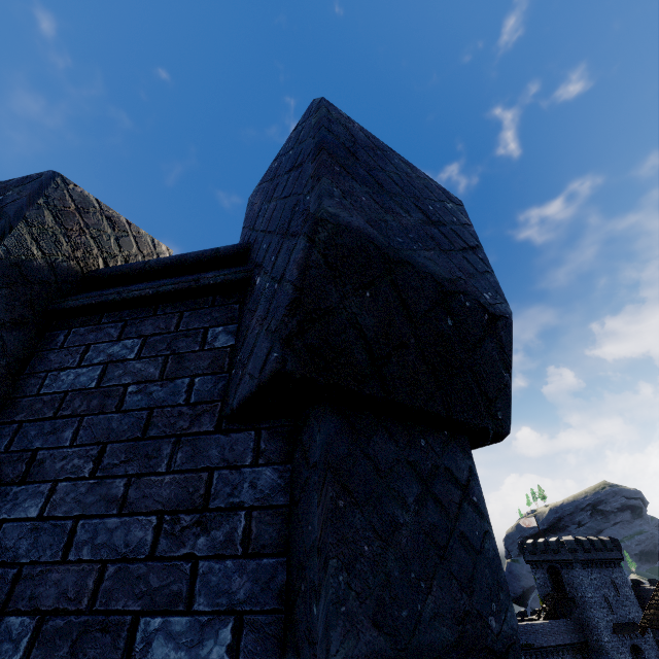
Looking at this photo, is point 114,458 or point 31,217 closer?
point 114,458

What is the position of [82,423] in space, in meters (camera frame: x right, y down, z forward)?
(-1.21, 0.46, 1.62)

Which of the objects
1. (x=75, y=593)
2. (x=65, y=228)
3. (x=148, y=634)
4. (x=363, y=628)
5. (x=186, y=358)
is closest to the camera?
(x=363, y=628)

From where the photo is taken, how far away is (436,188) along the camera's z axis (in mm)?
2342

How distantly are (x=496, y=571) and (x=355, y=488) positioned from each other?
73 centimetres

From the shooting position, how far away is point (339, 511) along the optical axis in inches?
42.3

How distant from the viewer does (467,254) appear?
6.57 feet

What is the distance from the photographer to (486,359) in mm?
1712

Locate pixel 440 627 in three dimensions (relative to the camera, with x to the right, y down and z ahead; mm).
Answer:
(358, 964, 1065)

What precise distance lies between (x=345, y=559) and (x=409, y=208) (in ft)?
5.45

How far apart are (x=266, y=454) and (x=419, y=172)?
6.85ft

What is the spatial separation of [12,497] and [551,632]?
72606mm

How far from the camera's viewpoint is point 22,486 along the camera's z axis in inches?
58.5

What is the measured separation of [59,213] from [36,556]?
6.84 feet

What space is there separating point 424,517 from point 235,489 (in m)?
0.74

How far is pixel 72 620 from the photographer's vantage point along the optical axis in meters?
1.15

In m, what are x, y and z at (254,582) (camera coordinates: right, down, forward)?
(-0.25, 0.85, 1.11)

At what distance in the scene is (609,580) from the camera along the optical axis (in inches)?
2072

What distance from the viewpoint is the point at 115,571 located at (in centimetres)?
121

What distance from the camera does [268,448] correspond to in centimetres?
136

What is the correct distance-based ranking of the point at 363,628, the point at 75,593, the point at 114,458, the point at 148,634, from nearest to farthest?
the point at 363,628 → the point at 148,634 → the point at 75,593 → the point at 114,458

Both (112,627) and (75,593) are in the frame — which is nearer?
(112,627)

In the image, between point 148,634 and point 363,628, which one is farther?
point 148,634
